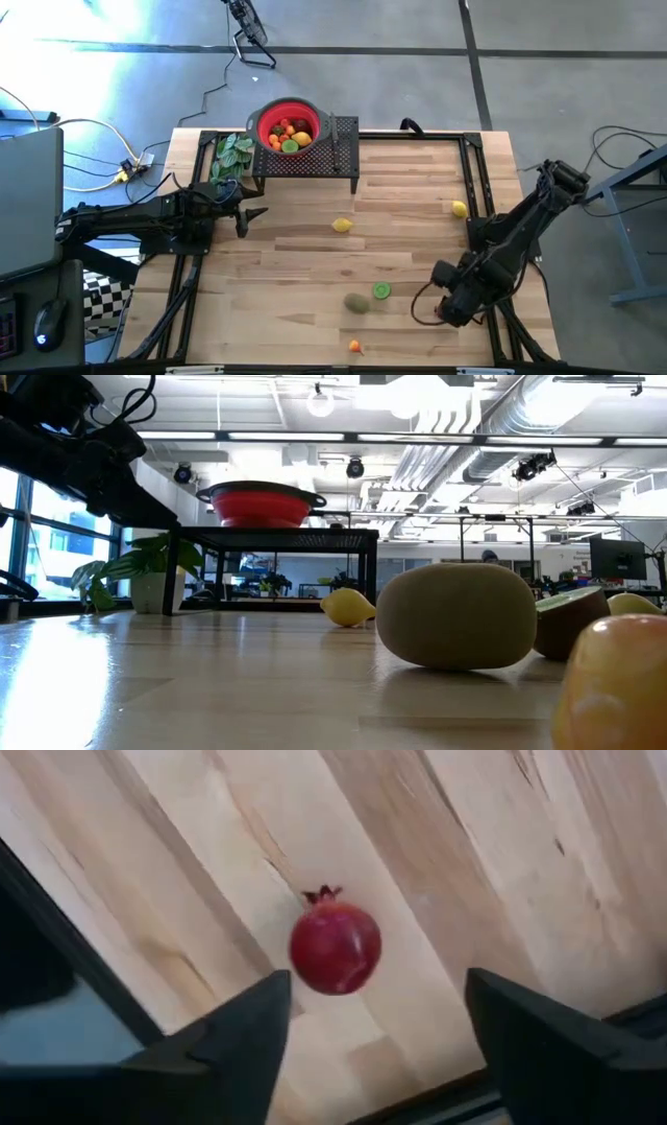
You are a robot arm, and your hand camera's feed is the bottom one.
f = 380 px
Does the direction the gripper faces take it within 1 centimeter of the pomegranate seen at (x=334, y=946)? Write 1 for yes and 0 for no. -> 0
remaining gripper advance to the pomegranate seen at (x=334, y=946)? -> About 6.6 centimeters.
